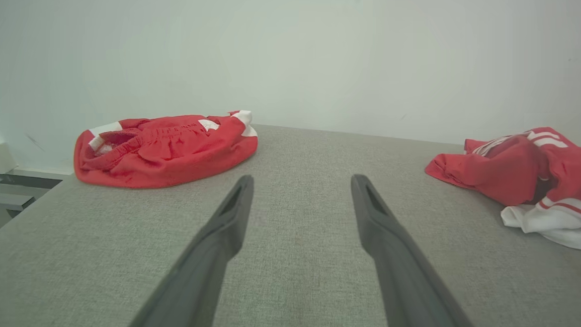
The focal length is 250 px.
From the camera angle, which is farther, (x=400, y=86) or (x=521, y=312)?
(x=400, y=86)

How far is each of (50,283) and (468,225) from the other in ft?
1.322

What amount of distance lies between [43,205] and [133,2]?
0.489 meters

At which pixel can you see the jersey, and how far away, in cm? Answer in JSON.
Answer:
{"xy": [535, 177], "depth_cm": 24.6}

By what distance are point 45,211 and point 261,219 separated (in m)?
0.238

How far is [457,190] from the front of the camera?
0.313 m

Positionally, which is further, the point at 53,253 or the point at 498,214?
the point at 498,214

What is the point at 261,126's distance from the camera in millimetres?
491

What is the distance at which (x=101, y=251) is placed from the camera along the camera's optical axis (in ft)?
0.704

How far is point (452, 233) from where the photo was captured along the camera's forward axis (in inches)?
9.76

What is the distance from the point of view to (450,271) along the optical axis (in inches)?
8.30

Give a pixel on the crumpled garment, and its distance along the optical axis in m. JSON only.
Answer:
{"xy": [165, 148], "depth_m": 0.297}

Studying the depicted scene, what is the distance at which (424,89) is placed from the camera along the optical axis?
0.596 meters

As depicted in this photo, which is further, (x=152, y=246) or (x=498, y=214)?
(x=498, y=214)

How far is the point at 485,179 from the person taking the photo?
11.60 inches

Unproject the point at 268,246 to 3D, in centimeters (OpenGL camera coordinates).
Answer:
(-1.9, -7.8, -22.5)

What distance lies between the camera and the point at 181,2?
540 millimetres

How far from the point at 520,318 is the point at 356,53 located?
54.9 centimetres

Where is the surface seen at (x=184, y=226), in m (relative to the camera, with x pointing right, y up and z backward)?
(-0.104, -0.062, -0.240)
